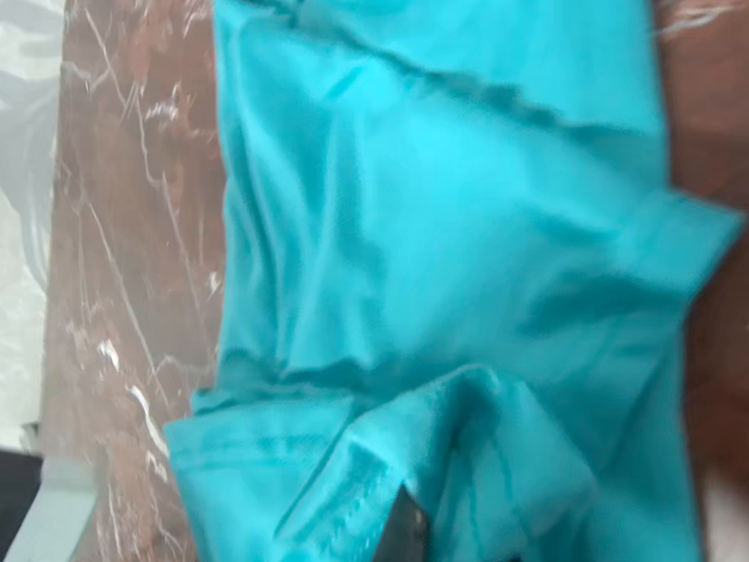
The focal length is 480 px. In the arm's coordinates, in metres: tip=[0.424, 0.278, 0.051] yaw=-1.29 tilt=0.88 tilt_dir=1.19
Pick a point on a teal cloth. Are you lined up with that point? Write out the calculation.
Teal cloth: at (473, 258)
Going straight down, the gripper lands at: (550, 430)
Offset right in the picture ≈ -0.016 m
Offset up in the picture ≈ 0.042 m
Picture right, in the arm's axes = (cos(yaw), sin(yaw)) = (cos(-1.29), sin(-1.29)) = (0.277, -0.961)
Picture up, in the arm's axes = (-sin(yaw), cos(yaw)) = (0.961, 0.277)
Move = offset right × picture right + offset up × picture up = -0.016 × (0.277, -0.961) + 0.042 × (0.961, 0.277) = (0.036, 0.027) m
Target = tip + move = (0.424, 0.278) + (0.036, 0.027) = (0.460, 0.305) m
Length of the move = √(0.036² + 0.027²) = 0.045 m
Lined up (within 0.02 m)? 0.045 ≥ 0.02, so no
